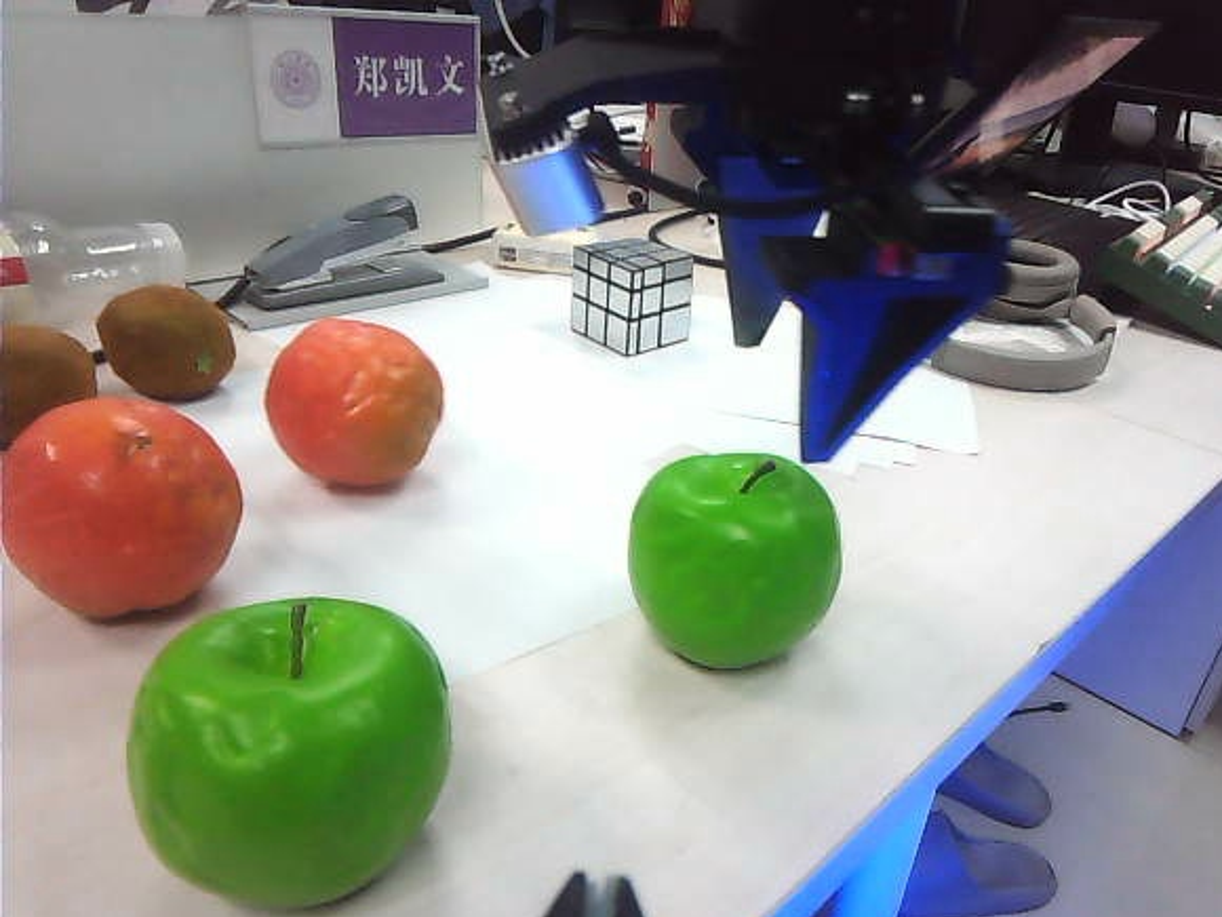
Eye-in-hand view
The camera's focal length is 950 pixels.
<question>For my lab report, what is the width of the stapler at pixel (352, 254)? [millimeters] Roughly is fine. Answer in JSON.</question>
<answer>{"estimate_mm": 51}</answer>
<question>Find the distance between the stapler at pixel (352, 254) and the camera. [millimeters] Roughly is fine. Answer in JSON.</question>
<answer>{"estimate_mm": 647}</answer>
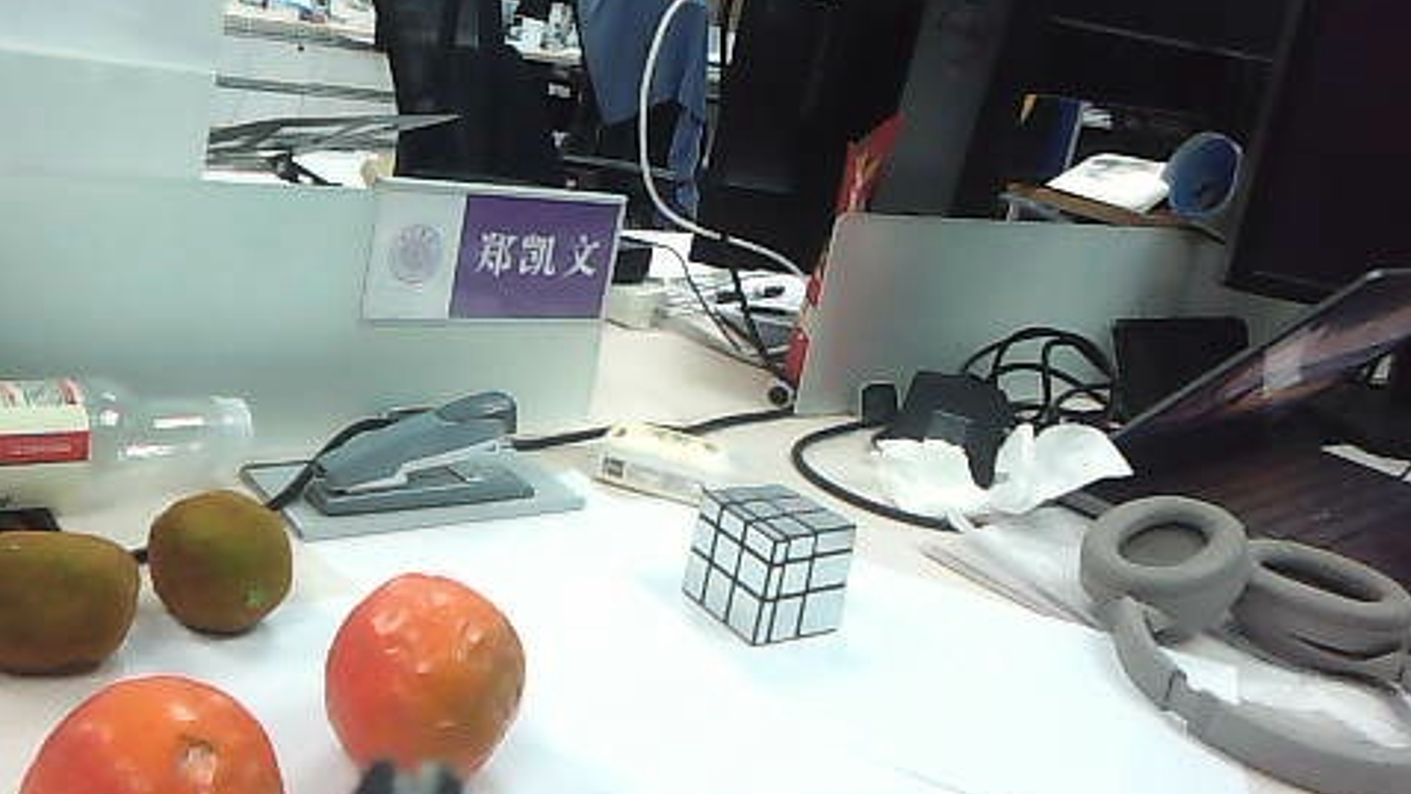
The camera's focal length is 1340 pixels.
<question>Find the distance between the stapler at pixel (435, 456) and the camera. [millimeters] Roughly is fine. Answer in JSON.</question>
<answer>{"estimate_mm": 746}</answer>
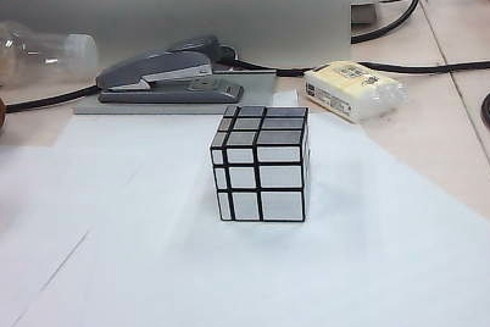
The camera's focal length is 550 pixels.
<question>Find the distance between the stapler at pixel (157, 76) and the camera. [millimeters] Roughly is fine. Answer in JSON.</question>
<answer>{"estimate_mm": 515}</answer>
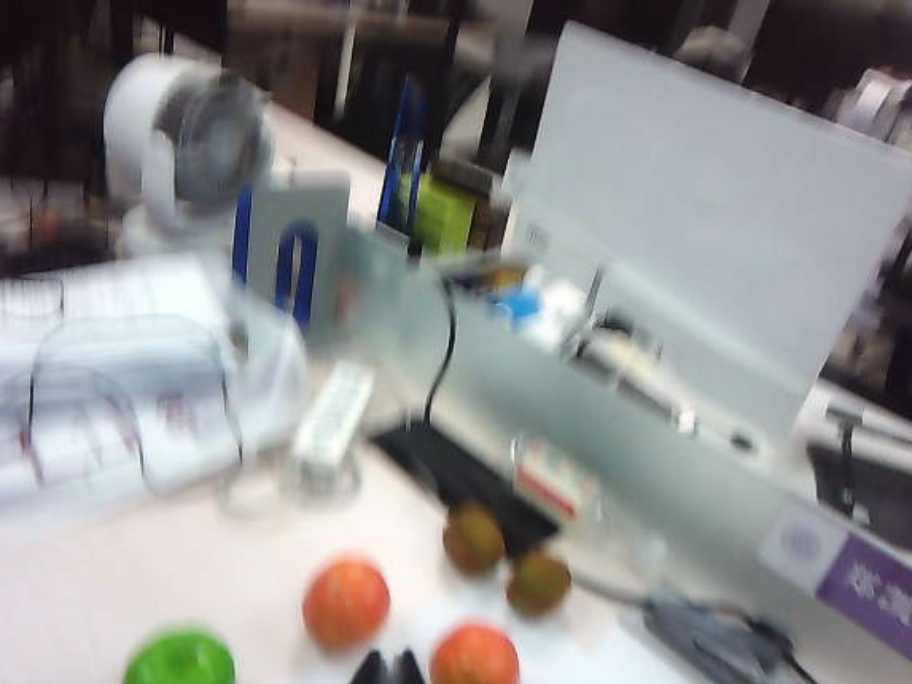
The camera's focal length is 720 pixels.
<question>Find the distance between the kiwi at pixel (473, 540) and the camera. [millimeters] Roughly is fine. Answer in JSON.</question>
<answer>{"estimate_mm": 729}</answer>
